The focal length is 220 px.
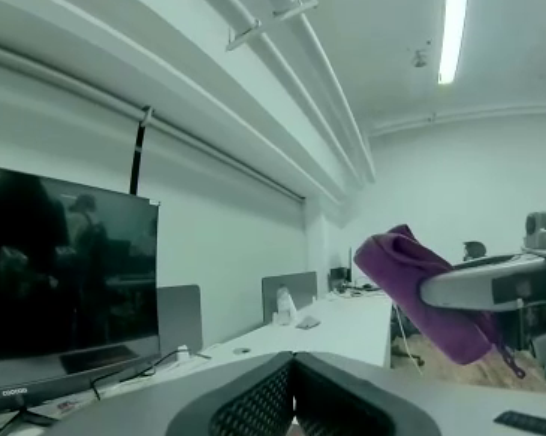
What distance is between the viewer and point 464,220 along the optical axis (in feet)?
7.157

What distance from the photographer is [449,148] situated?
7.871 ft

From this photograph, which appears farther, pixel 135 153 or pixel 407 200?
pixel 407 200

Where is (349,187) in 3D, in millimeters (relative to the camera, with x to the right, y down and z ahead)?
(1047, -438, 3018)

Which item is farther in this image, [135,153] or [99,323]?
[135,153]

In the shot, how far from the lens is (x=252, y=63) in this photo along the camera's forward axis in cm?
123.5

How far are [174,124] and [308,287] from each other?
1305mm

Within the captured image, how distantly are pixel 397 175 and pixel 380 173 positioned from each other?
21.9 centimetres

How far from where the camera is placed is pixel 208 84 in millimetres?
1068

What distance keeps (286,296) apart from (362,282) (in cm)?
155.7

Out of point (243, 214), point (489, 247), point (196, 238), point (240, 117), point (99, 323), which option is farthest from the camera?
point (489, 247)

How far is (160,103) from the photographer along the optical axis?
3.015 ft

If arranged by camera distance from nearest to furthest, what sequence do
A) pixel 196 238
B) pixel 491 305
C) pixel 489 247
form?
1. pixel 491 305
2. pixel 196 238
3. pixel 489 247

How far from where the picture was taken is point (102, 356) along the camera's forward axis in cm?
32.7

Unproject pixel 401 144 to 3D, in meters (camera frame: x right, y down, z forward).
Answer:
(1.715, -1.039, 2.744)

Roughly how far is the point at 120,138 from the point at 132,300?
750 mm

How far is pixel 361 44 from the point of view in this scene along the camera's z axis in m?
1.859

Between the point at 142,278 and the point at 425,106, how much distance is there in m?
3.432

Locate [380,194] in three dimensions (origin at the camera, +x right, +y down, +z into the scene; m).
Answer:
(1.409, -0.327, 2.787)

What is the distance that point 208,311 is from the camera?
1.094m

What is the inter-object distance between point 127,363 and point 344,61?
9.170 feet

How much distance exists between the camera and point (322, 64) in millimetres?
1015

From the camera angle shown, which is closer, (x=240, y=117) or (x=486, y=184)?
(x=240, y=117)
